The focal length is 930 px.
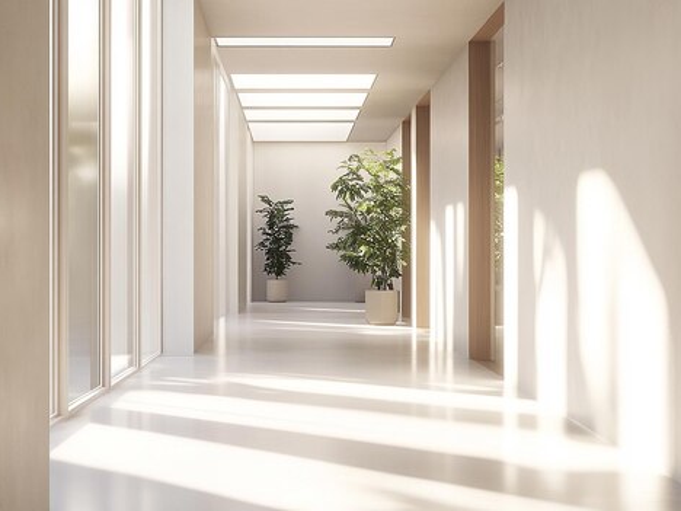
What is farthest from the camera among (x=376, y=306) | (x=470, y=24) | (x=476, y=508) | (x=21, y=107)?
(x=376, y=306)

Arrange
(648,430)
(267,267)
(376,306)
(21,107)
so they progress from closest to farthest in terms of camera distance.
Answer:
1. (21,107)
2. (648,430)
3. (376,306)
4. (267,267)

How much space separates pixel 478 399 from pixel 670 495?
9.79ft

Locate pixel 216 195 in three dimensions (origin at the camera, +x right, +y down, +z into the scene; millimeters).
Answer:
(-1833, -879, 13709)

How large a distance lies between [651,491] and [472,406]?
2531 millimetres

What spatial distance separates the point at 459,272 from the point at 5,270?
339 inches

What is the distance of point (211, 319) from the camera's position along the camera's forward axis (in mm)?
12104

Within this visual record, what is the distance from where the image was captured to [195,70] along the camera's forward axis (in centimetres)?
987

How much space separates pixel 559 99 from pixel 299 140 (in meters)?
15.7

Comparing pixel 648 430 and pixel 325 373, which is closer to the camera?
pixel 648 430

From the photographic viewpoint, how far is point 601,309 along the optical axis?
18.7ft

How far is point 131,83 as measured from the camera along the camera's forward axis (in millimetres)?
8277

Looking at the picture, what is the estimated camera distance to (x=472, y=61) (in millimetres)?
10729

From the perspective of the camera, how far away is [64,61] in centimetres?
583

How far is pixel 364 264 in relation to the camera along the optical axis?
50.9 ft

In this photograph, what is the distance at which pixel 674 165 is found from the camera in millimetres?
4597

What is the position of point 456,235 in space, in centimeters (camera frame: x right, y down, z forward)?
(140, -25, 1137)

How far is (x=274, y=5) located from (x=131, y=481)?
6081mm

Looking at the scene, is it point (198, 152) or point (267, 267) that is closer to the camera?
point (198, 152)

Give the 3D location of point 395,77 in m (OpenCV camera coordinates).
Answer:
(0.77, -2.51, 13.22)

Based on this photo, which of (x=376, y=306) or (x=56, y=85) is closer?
(x=56, y=85)

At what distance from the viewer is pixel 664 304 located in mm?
4706

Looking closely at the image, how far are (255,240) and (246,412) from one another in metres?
16.3
